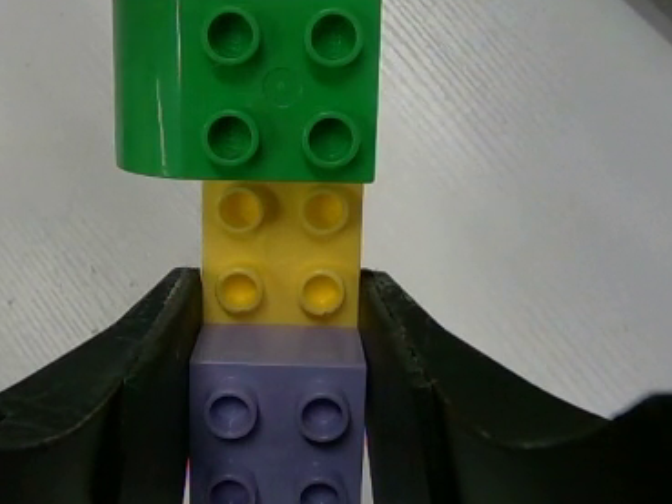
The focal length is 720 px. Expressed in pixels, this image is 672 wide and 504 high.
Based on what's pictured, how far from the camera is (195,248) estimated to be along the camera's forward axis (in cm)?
28.9

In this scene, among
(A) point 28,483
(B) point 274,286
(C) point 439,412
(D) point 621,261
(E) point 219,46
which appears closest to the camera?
(A) point 28,483

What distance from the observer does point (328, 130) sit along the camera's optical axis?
0.378 ft

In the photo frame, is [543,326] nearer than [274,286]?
No

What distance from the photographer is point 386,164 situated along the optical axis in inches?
11.20

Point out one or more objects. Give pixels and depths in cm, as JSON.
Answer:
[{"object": "yellow brick", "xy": [281, 261], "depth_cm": 13.7}, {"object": "lilac brick", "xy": [275, 443], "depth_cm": 12.7}]

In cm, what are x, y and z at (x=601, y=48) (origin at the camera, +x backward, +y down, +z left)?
(-28.0, -7.9, -10.3)

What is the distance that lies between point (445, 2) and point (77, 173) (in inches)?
6.57

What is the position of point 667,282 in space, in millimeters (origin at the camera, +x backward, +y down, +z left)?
(-278, 11, -122)

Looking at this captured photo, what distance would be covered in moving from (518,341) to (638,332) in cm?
4.4

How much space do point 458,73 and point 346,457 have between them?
19.3 cm

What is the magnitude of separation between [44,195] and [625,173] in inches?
9.16

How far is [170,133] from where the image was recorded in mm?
114

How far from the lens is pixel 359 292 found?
13.8cm

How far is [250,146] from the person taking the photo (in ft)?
0.37

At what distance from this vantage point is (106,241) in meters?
0.29

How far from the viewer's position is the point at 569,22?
28.1 cm

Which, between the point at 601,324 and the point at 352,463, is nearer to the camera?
the point at 352,463
